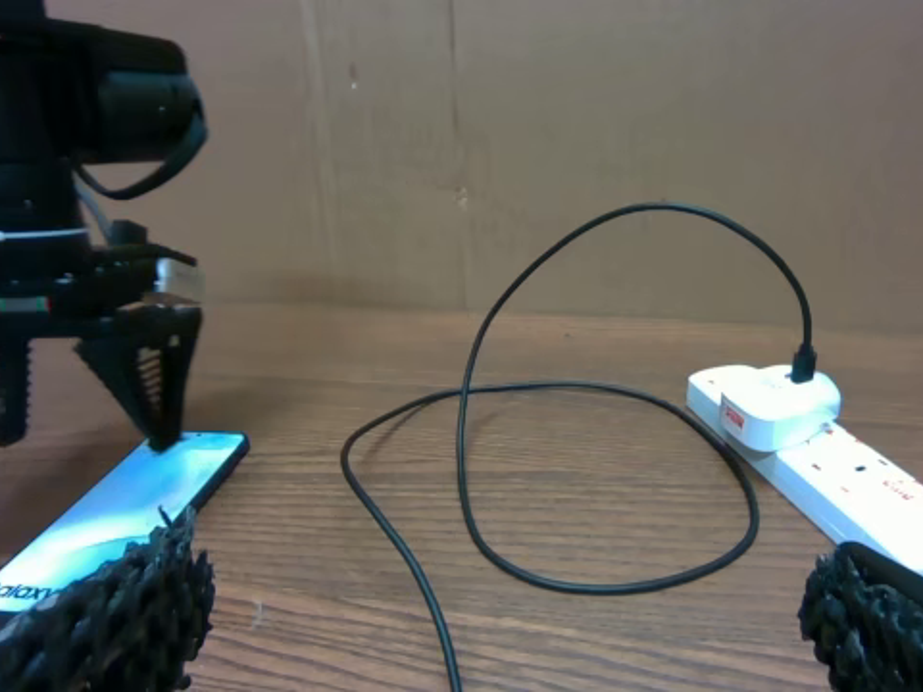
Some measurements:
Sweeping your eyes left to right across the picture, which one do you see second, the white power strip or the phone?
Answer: The white power strip
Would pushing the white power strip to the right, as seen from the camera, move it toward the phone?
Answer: No
